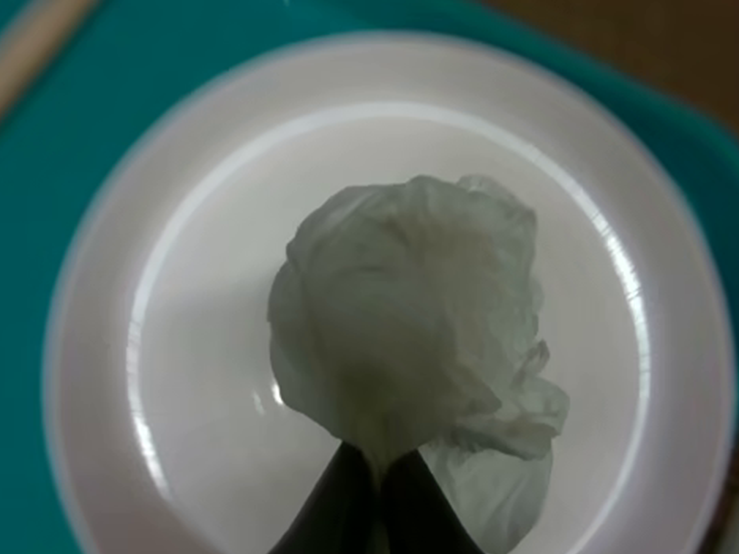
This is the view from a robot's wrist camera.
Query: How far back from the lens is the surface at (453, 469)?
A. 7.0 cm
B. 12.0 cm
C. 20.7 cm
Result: B.
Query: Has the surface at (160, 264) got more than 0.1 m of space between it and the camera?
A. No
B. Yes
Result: B.
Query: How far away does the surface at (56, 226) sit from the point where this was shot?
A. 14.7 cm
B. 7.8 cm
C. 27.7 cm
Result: A.
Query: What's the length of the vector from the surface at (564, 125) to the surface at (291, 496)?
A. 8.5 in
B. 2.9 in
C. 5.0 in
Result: C.
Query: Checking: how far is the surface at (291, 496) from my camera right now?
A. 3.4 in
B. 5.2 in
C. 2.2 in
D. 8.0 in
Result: B.
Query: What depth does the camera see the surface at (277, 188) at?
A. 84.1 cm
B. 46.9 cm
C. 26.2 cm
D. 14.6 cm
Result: D.
